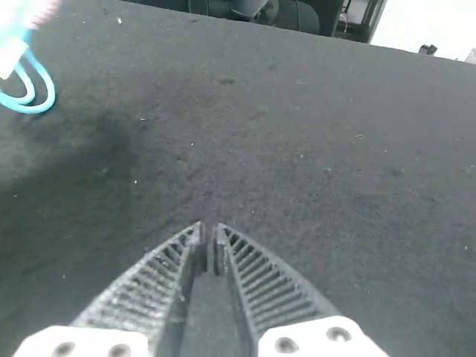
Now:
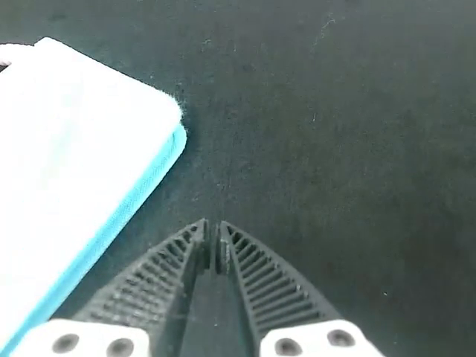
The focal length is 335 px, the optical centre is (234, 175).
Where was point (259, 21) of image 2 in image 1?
[421, 133]
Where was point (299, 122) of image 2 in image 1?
[449, 248]
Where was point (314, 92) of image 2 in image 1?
[470, 223]
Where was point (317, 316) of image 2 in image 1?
on the gripper
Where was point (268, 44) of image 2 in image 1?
[427, 158]
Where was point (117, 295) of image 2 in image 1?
on the gripper
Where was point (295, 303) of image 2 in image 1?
on the gripper
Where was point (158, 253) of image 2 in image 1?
on the gripper
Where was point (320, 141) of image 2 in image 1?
[470, 278]
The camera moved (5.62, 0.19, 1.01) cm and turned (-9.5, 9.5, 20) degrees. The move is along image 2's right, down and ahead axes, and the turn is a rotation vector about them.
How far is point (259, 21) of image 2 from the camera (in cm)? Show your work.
Same point in image 1: (421, 133)
Lens distortion: small
Corrected for the turn = (421, 133) rotated by (9.5, -9.5, -20) degrees = (328, 29)
Parallax in x = 328 - 259 = 69 px
Pixels from centre = 328 - 234 = 94 px
Depth = (focal length * move right - pixels from centre * move ahead) / parallax = (335 * 5.62 - 94 * 1.01) / 69 = (1882.7 - 94.94) / 69 = 1787.76 / 69 = 25.9 cm
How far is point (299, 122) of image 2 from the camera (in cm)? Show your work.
Same point in image 1: (449, 248)
Lens distortion: small
Corrected for the turn = (449, 248) rotated by (9.5, -9.5, -20) degrees = (379, 127)
Parallax in x = 379 - 299 = 80 px
Pixels from centre = 379 - 234 = 145 px
Depth = (focal length * move right - pixels from centre * move ahead) / parallax = (335 * 5.62 - 145 * 1.01) / 80 = (1882.7 - 146.45) / 80 = 1736.25 / 80 = 21.7 cm
